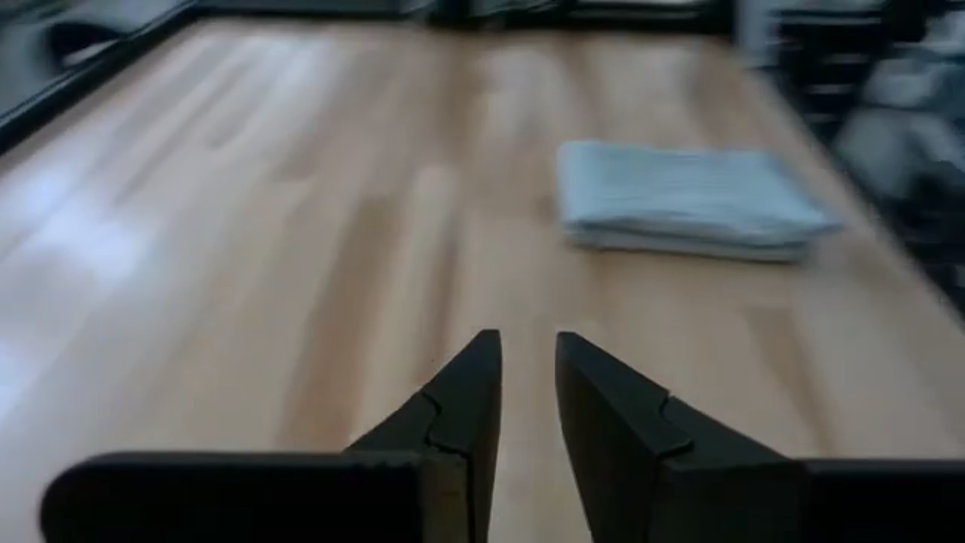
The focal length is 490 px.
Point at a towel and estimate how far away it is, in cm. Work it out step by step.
Position in the image: (686, 198)
Edges: (559, 189), (829, 212)
Apparent size = √((829 - 559)² + (212 - 189)²) = 271 px
Real size ≈ 21.4 cm
Distance from the camera = focal length · real size / apparent size = 490 · 21.4 / 271 = 38.7 cm
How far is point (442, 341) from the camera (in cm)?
29.3
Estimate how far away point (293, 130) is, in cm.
46.9
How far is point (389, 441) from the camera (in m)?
0.062
